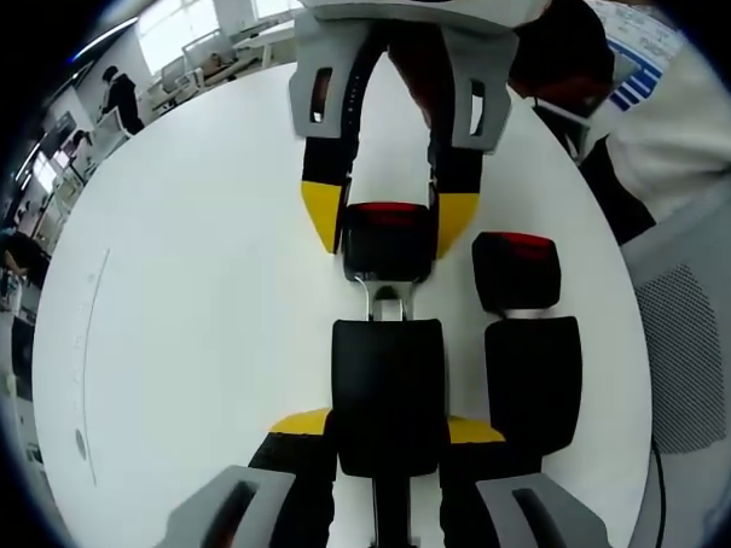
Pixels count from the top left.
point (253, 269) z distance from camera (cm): 15.3
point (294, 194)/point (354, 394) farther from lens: point (294, 194)
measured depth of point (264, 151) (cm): 20.6
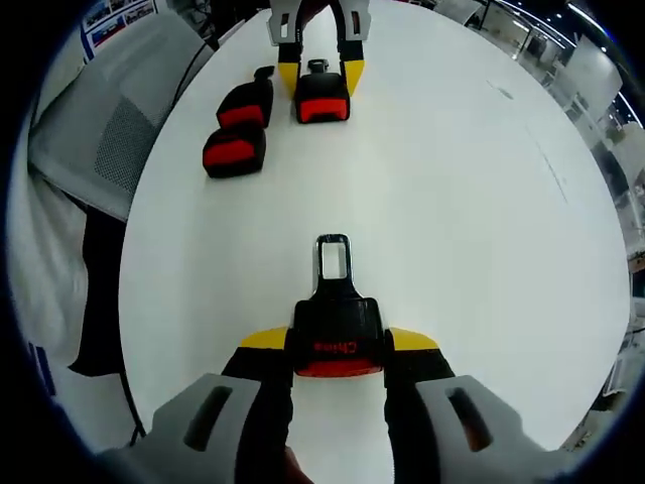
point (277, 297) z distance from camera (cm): 13.7
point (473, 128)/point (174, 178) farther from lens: point (473, 128)
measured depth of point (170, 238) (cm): 15.0
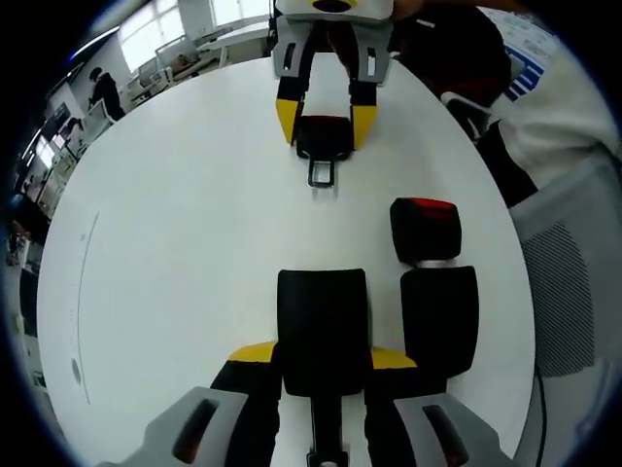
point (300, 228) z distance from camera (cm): 15.4
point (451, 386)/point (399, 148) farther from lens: point (399, 148)
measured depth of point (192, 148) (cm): 19.1
